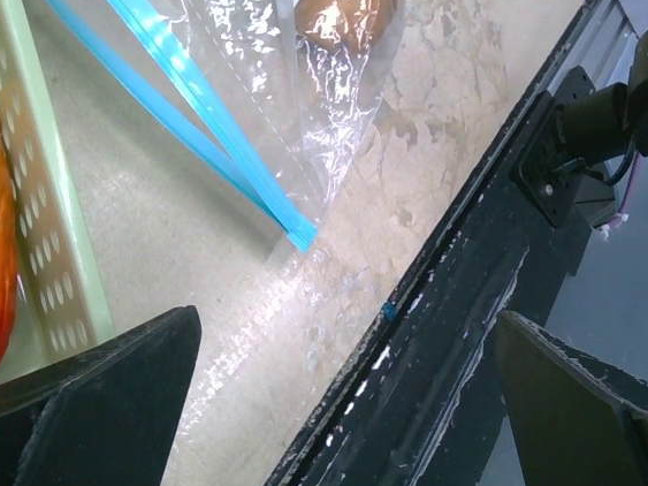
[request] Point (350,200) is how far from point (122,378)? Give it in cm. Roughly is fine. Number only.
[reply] 22
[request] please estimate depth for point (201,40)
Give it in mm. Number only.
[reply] 269
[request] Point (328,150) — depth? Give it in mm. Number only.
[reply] 299
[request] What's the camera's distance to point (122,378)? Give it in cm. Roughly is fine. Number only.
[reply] 11
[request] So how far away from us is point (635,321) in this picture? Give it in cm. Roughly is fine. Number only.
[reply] 47
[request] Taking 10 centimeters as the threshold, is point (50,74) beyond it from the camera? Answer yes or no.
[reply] yes
